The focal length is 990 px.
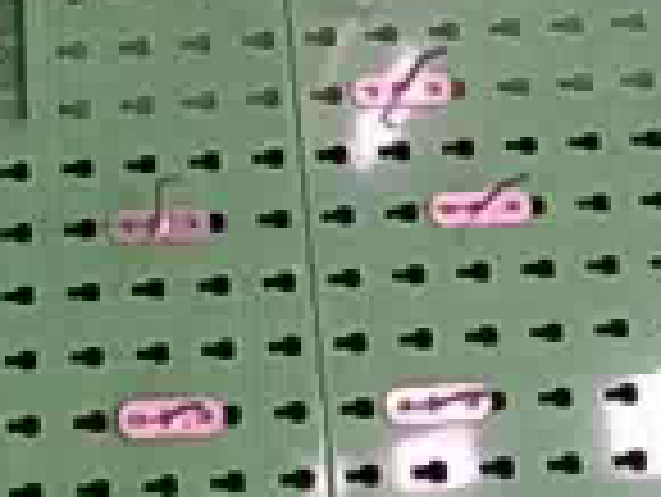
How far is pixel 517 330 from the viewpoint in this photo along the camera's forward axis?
79.4 cm

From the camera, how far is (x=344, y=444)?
0.743 m

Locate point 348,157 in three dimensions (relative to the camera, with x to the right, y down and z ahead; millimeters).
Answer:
(10, -71, 812)

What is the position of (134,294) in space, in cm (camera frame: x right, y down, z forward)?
(-15.0, 3.4, 75.0)

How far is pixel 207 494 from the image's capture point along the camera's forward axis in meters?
0.710

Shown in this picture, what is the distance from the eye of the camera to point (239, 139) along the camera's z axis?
2.592 ft

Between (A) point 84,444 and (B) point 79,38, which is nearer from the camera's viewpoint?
(A) point 84,444

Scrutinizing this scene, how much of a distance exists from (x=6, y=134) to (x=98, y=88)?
0.267ft

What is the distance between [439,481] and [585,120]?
1.011ft

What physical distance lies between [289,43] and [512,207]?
0.217 m

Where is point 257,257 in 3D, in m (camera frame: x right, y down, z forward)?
(-0.057, 0.007, 0.767)

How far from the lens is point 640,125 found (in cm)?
86.2

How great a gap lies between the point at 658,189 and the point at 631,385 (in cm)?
15.8

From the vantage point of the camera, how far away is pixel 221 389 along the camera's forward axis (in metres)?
0.734

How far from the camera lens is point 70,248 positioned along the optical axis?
0.738 meters

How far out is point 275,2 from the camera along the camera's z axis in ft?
2.718

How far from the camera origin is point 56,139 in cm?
75.9

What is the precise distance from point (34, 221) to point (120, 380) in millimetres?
142

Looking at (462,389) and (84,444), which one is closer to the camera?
(84,444)

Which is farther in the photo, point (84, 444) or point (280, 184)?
point (280, 184)

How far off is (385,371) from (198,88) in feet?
0.870
